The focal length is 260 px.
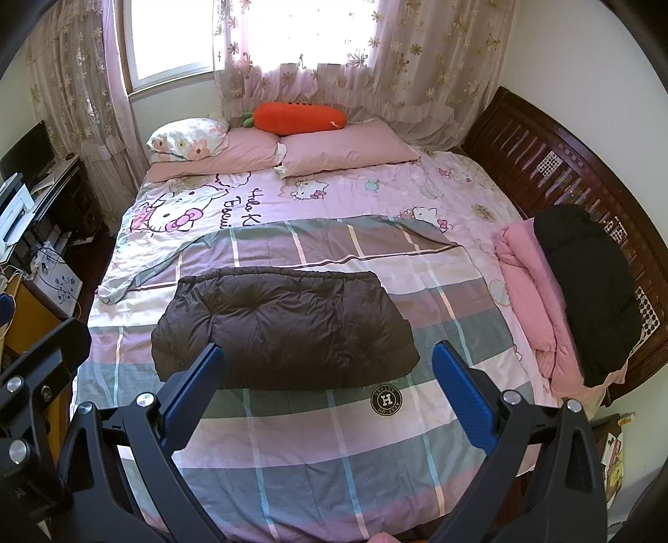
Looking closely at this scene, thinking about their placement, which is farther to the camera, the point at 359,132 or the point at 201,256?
the point at 359,132

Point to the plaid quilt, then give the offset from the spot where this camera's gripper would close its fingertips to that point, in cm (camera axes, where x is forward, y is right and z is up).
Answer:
[334,438], offset (39.1, 0.8, -35.6)

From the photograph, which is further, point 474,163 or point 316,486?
point 474,163

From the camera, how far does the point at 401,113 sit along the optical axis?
126.4cm

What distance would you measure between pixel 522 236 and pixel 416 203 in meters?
0.476

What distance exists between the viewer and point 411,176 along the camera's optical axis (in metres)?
1.151

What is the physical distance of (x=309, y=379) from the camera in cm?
52.3

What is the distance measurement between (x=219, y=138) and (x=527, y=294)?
1.446m

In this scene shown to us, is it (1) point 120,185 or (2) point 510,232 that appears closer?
(2) point 510,232

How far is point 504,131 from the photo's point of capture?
3.768 ft

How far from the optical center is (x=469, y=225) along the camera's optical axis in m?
0.982

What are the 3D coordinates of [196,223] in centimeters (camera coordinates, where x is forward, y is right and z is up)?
(86.7, -50.9, 19.0)

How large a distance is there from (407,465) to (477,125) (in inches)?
74.55

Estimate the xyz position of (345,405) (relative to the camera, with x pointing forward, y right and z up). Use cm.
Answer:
(57.1, 3.6, -32.5)

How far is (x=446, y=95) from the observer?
3.783ft

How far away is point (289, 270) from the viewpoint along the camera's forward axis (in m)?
0.623

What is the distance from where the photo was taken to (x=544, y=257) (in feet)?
2.087

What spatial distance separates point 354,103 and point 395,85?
274 millimetres
